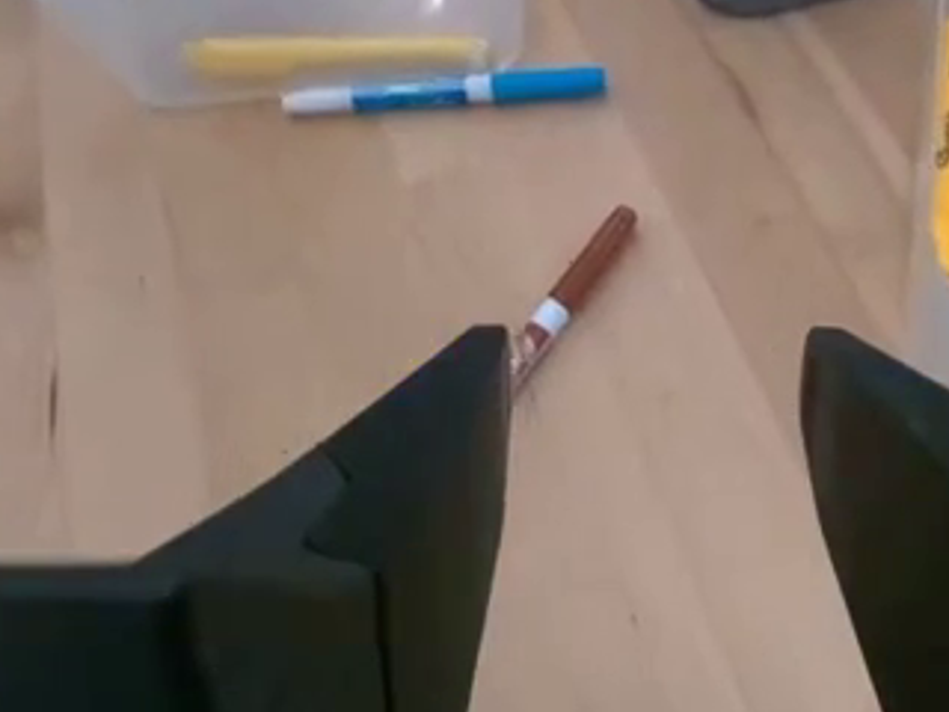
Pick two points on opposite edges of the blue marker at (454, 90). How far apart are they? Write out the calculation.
Actual size ≈ 13.6 cm
Edge pixels: (282, 102), (605, 80)
Size in the image = √((605 - 282)² + (102 - 80)²) = 324 px
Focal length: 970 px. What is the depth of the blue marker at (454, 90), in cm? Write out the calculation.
Depth = focal length × actual size / size in the image = 970 × 13.6 / 324 = 40.7 cm
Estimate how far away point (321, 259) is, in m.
0.37
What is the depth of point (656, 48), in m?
0.41
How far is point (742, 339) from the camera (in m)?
0.34
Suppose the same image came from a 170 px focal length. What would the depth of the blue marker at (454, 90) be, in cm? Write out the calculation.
Depth = focal length × actual size / size in the image = 170 × 13.6 / 324 = 7.1 cm
